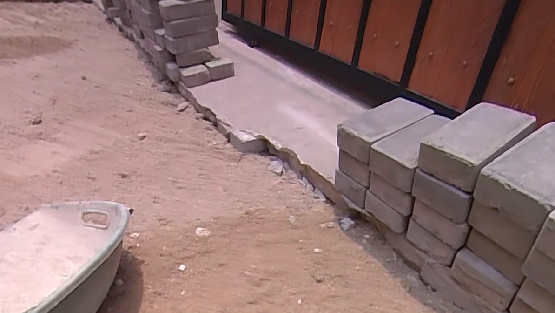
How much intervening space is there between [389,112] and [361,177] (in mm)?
161

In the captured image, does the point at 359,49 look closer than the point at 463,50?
No

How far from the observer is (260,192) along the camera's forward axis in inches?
38.96

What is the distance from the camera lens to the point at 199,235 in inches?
32.91

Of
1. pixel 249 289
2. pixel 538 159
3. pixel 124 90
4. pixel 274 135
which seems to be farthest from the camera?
pixel 124 90

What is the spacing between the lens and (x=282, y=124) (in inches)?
46.91

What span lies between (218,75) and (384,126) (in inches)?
31.91

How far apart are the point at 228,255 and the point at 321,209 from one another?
0.277 meters

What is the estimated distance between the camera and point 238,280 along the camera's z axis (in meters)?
0.741

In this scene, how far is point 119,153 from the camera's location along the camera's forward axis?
1.090 m

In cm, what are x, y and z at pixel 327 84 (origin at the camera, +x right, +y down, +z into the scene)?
(19.6, -28.0, 141.6)

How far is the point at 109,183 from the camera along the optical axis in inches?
38.17

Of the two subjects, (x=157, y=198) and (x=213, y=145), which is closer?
(x=157, y=198)

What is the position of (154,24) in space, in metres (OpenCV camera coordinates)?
(-0.491, -0.524, 1.452)

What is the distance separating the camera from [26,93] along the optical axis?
140.0cm

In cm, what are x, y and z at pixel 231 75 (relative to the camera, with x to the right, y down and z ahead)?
(-17.8, -31.1, 140.3)

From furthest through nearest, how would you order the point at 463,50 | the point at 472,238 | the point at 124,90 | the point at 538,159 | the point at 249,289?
1. the point at 124,90
2. the point at 463,50
3. the point at 249,289
4. the point at 472,238
5. the point at 538,159

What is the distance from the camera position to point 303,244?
2.725 ft

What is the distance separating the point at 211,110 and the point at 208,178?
0.350 meters

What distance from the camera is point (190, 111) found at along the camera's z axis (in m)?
1.353

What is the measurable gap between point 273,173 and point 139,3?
1.076 m

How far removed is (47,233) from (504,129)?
91.5 centimetres

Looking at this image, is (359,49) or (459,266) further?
(359,49)
